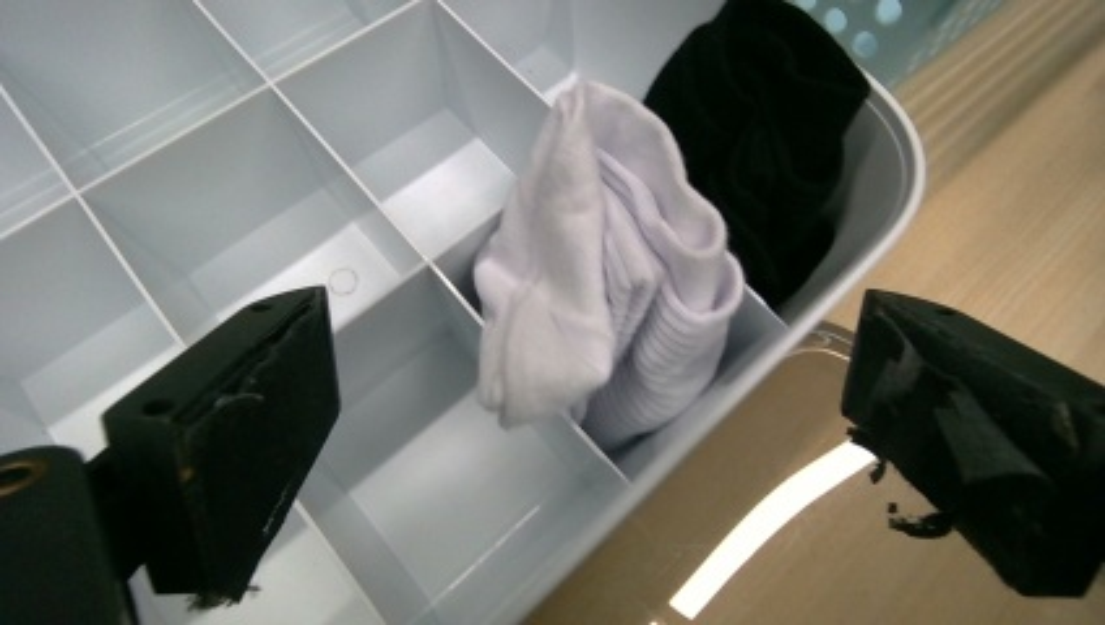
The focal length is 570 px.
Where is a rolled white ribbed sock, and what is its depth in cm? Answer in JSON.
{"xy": [605, 295], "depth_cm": 13.6}
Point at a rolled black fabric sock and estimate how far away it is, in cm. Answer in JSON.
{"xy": [762, 118], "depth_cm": 16.1}
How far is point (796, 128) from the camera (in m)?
0.156
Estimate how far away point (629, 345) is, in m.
0.149
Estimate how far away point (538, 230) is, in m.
0.144
